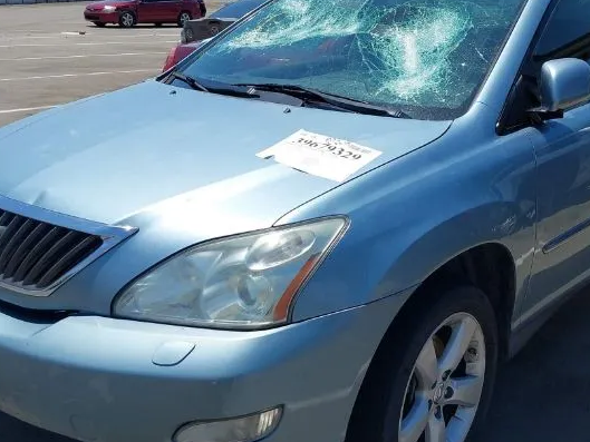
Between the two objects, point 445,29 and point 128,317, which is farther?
point 445,29

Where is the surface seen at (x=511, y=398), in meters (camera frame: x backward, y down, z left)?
(-3.40, 0.76, -0.92)

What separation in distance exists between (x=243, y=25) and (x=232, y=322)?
2.17m

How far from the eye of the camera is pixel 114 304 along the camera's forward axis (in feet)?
7.26

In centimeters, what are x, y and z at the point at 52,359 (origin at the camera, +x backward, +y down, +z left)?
(-219, 36, 64)

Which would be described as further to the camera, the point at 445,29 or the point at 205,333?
the point at 445,29

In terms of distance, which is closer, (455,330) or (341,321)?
(341,321)

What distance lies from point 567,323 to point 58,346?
284 cm

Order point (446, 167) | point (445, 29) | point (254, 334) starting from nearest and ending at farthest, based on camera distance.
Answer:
point (254, 334)
point (446, 167)
point (445, 29)

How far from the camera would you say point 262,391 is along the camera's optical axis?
208cm

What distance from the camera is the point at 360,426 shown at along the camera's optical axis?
2.36 meters

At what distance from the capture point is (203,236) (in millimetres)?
2201

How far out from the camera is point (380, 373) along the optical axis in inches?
92.2

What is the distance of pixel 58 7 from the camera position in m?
44.2

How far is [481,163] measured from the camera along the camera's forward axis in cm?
265

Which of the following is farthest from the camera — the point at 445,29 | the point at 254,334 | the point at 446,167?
the point at 445,29

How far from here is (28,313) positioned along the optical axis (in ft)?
7.74

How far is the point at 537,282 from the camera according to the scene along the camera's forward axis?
9.98 ft

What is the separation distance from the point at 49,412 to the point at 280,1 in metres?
2.51

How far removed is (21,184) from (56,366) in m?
0.67

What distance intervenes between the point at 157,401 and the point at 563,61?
1859mm

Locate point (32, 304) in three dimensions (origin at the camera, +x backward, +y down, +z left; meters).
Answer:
(-2.33, 0.23, 0.73)

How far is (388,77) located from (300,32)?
68 centimetres
